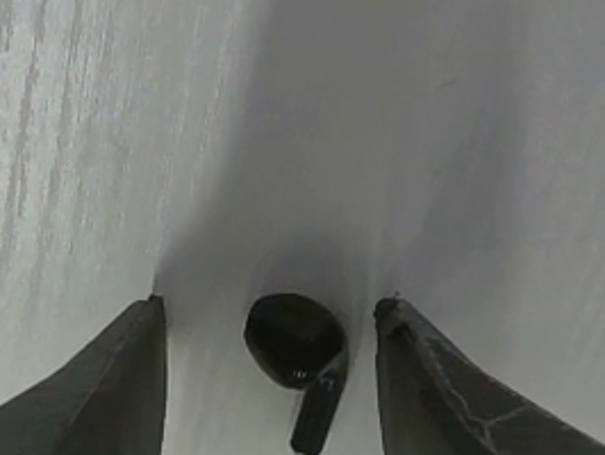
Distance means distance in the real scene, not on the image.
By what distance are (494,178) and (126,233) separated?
0.198 feet

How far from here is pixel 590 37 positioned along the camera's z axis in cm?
13.2

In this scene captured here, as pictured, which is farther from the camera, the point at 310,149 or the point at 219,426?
the point at 219,426

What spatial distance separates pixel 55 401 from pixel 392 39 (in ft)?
0.234

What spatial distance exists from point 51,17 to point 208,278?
0.161 ft

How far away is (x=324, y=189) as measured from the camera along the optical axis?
0.467 feet

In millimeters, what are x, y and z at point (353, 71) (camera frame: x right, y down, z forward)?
(8, -24, 134)

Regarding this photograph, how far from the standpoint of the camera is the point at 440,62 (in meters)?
0.134

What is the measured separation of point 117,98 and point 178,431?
6.3cm

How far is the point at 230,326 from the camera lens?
0.153 meters

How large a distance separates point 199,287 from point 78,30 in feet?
0.152

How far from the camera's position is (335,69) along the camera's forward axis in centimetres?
13.4

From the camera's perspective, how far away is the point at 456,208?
0.469ft

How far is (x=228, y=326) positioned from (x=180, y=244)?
17 millimetres

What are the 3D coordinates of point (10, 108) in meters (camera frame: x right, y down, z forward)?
(-0.046, -0.019, 0.138)

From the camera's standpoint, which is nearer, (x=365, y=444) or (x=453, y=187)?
(x=453, y=187)

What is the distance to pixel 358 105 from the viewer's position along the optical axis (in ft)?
0.448

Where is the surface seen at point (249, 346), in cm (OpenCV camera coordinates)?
(-0.9, 2.0, 15.1)

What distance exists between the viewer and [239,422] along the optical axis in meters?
0.161

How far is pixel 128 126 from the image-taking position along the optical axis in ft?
0.455
